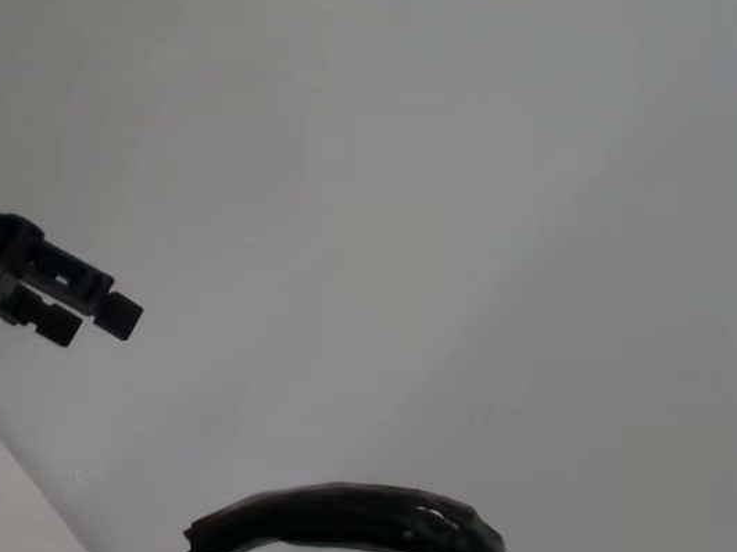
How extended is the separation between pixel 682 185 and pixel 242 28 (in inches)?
15.40

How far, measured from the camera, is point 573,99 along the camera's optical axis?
0.55 metres

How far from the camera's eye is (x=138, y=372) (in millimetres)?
656

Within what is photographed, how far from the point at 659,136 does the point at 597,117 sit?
4.2 centimetres

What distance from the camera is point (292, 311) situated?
60.5 centimetres

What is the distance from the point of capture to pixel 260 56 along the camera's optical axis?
69.2 cm

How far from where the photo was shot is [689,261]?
0.48 metres

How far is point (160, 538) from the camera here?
1.960 ft

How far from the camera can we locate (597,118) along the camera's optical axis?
538 mm

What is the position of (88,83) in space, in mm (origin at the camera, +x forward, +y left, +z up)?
(781, 259, 178)

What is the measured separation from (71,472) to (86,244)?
0.625 feet

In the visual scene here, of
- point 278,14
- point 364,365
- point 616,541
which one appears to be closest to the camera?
point 616,541

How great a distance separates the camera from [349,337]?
1.888 feet

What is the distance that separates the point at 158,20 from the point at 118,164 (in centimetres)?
13.9

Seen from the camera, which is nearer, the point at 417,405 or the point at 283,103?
the point at 417,405

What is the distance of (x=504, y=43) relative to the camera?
586 mm

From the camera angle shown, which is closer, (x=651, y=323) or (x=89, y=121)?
(x=651, y=323)

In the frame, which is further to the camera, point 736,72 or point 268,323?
point 268,323

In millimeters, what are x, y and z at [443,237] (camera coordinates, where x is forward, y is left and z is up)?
(564, -50, 26)

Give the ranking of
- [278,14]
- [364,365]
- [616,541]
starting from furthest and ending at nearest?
[278,14] → [364,365] → [616,541]

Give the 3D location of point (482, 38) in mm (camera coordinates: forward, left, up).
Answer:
(596, -80, 168)

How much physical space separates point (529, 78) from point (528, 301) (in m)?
0.16

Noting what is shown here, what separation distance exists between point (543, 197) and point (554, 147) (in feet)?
0.11
